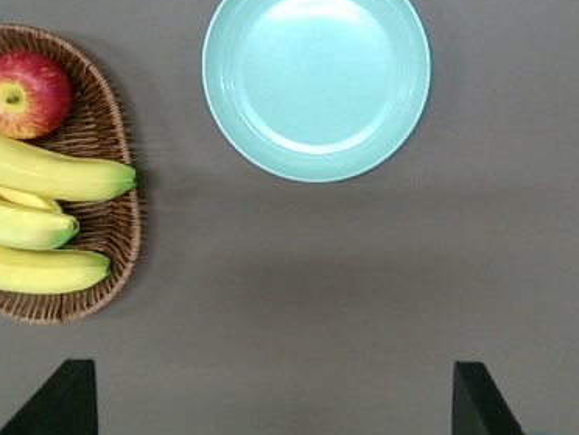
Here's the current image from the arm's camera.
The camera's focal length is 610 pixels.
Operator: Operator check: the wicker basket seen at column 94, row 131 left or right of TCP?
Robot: left
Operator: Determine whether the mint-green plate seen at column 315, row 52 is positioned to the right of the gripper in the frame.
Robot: yes
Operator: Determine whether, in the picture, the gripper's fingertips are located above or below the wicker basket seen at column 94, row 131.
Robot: below
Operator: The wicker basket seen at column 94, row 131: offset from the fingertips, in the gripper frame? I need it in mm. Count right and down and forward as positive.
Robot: -196, -40, 402
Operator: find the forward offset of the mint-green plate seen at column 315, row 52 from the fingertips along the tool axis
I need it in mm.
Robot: 386
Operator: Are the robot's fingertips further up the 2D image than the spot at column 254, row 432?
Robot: yes
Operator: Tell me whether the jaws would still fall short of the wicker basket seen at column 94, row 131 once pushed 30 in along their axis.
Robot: no
